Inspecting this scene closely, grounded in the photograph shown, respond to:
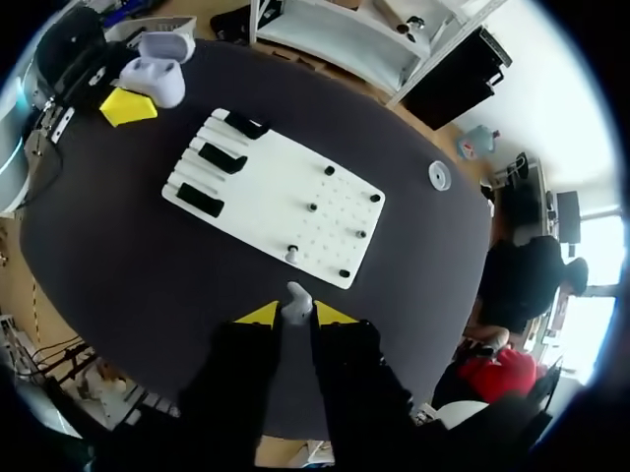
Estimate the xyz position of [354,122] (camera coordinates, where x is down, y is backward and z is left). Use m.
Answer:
(-0.185, -0.318, -0.089)

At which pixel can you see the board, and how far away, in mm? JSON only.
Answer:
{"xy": [258, 188], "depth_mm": 268}

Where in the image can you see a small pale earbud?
(296, 298)

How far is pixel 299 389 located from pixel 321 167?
35.2 centimetres

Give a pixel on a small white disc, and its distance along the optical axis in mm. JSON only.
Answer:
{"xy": [440, 176], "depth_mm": 355}

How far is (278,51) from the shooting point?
3.549 ft

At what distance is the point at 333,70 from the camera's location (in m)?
1.191

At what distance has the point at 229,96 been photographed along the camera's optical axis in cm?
27.4

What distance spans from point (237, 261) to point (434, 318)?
1.256ft

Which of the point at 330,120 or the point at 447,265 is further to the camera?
the point at 447,265

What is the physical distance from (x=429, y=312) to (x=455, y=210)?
0.221 metres

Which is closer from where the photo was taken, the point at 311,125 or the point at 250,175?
the point at 250,175

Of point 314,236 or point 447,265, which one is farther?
point 447,265

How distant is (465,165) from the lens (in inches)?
56.65

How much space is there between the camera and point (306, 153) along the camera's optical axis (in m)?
0.286

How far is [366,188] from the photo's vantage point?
11.97 inches

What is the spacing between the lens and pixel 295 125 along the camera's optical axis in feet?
0.963

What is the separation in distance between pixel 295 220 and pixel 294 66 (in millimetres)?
300

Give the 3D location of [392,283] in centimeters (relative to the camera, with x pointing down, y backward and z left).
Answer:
(8.8, -31.0, -14.5)

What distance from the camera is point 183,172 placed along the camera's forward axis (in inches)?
9.64
